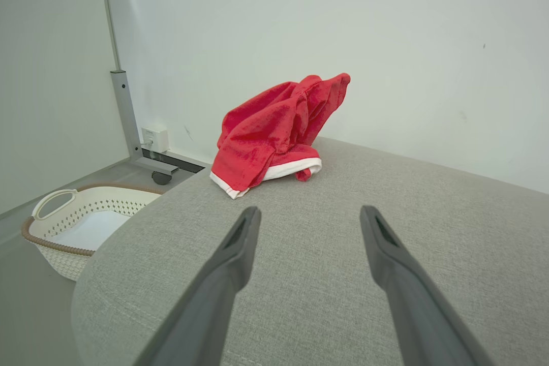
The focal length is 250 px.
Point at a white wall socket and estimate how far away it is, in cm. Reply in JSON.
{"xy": [155, 133], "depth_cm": 100.0}
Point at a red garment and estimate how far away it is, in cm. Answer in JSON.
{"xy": [273, 125], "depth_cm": 34.2}
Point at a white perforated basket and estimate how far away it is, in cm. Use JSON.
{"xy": [122, 199], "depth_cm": 71.9}
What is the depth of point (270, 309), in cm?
20.2
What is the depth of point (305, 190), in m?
0.34
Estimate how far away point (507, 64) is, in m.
0.57
